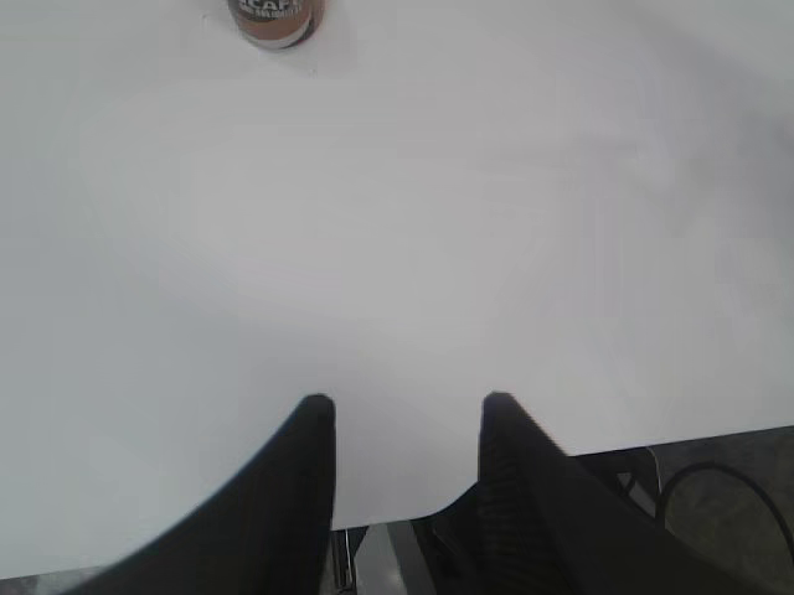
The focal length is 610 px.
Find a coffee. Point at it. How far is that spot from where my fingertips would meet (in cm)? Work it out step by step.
Where the fingertips would meet: at (409, 438), depth ~ 12.0 cm
Coffee: at (274, 24), depth ~ 34.6 cm
Forward = object depth - fingertip depth = 34.6 - 12.0 = 22.6 cm
Right of the fingertips ~ -7.1 cm
Down from the fingertips ~ -17.4 cm
Total distance = sqrt(forward**2 + right**2 + down**2) = sqrt(22.6**2 + (-7.1)**2 + (-17.4)**2) = 29.4 cm
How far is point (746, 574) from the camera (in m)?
1.240
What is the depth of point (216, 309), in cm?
36.9
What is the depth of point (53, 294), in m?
0.361
